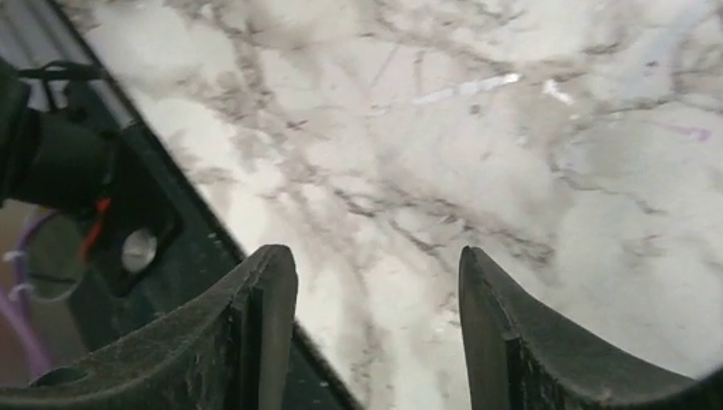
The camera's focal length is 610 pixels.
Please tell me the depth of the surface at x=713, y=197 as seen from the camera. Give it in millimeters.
Approx. 235mm
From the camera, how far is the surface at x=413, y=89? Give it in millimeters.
Approx. 326mm
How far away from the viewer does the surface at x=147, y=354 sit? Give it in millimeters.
Approx. 85mm
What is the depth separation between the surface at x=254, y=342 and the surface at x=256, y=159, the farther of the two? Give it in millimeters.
Approx. 271mm
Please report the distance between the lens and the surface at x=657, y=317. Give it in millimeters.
Approx. 238mm
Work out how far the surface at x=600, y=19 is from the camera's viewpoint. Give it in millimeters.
Approx. 276mm
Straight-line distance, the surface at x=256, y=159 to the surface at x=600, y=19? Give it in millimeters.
Approx. 213mm
